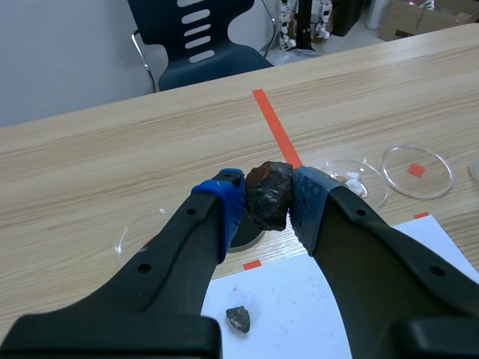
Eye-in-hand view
<question>How wide must the gripper open to fit around the small rough dark grey-brown stone at pixel (238, 315)? Reply in plain English.</question>
<answer>I'd put it at 1.9 centimeters.</answer>
